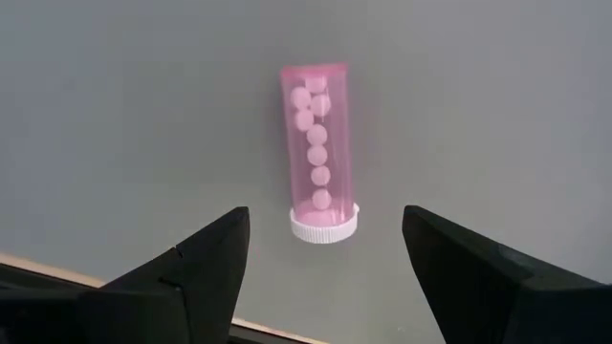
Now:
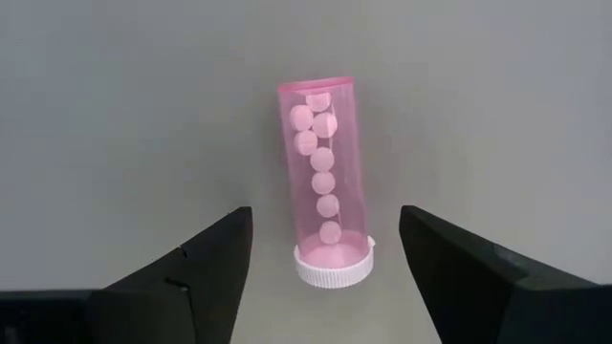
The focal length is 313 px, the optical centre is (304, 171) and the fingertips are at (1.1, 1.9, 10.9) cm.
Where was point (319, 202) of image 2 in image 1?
[313, 172]
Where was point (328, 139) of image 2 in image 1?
[323, 117]
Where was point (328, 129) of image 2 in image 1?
[323, 109]
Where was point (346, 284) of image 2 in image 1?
[333, 240]
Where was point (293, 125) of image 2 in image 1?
[293, 104]
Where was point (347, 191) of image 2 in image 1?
[337, 164]
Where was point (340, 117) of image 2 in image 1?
[334, 99]
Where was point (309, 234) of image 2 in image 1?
[303, 199]
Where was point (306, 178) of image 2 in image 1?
[303, 150]
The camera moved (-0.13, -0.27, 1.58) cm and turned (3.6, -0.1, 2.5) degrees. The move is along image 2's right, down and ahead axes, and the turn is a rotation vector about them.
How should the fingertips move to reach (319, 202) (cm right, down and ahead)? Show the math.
Match in image 1: (313, 172)
Lens distortion: small, but the parallax is too slight for a reliable depth
Estimated depth ≈ 10.4 cm
Right of the camera = (x − centre x) × depth ÷ focal length = (319 − 304) × 10.4 ÷ 313 = 0.5 cm
Down from the camera = (y − centre y) × depth ÷ focal length = (202 − 171) × 10.4 ÷ 313 = 1.0 cm
Offset = (right, down, depth) − fingertips = (0.5, 1.0, 10.4) − (1.1, 1.9, 10.9) = (-0.6, -0.9, -0.5) cm
Between the fingers? yes
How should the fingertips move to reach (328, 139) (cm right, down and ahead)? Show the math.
Match in image 1: (323, 117)
Lens distortion: small
Without the rotation = (323, 117) rotated by (-3.6, 0.1, -2.5) degrees = (321, 136)
Shift in x = 321 − 328 = -7 px, too small to triangulate
Estimated depth ≈ 9.9 cm
Right of the camera = (x − centre x) × depth ÷ focal length = (328 − 304) × 9.9 ÷ 313 = 0.8 cm
Down from the camera = (y − centre y) × depth ÷ focal length = (139 − 171) × 9.9 ÷ 313 = -1.0 cm
Offset = (right, down, depth) − fingertips = (0.8, -1.0, 9.9) − (1.1, 1.9, 10.9) = (-0.3, -2.9, -1.0) cm
Between the fingers? no
